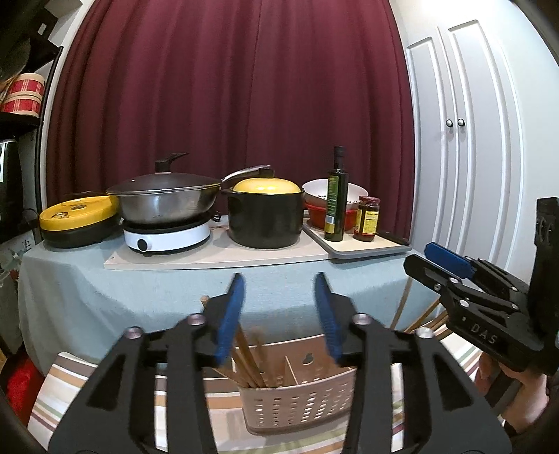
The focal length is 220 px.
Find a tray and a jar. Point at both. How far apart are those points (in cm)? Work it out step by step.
Tray: at (350, 248), depth ≈ 55.3 cm
Jar: at (369, 205), depth ≈ 57.8 cm
Gap across the image ≈ 13.6 cm
Depth gap = 57.8 - 55.3 = 2.5 cm
Total distance = √(gap across the image² + depth gap²) = √(13.6² + 2.5²) = 13.8 cm
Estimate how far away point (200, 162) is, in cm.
83.0
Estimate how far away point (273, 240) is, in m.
0.561
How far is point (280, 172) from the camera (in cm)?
89.3
